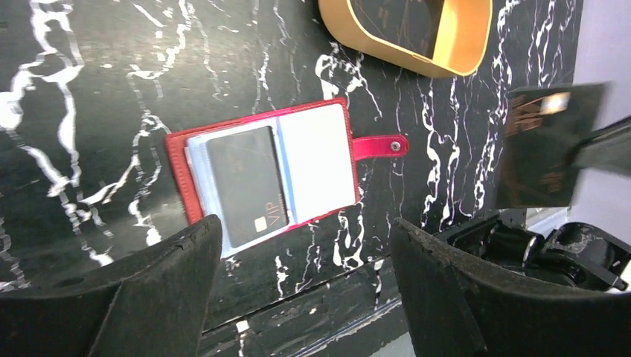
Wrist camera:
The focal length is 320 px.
- shallower of point (146,257) and point (516,239): point (146,257)
- shallower of point (234,302) and point (519,234): point (234,302)
- shallower of point (554,199) and point (362,126): point (554,199)
- point (129,132) camera depth (centimetres): 20.9
- measured distance point (234,302) to point (129,132) (centimetres): 15.9
